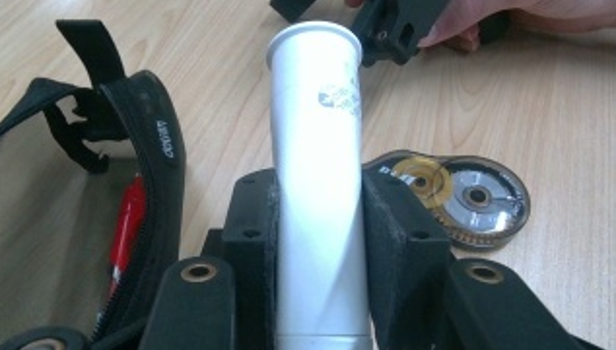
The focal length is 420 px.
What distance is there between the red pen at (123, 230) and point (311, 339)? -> 0.144 metres.
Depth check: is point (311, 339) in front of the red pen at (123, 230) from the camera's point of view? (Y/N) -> Y.
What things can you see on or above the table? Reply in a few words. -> White tube, correction tape, black pouch, red pen, hand
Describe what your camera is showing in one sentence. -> Black gripper jaws are on either side of a white cylinder above a wood-grain table, with a dark pouch holding something red on the left, a round tape-like dispenser on the right, and part of a person's hand at the top.
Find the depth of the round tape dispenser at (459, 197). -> 0.209 metres.
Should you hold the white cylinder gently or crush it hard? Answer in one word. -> Gently
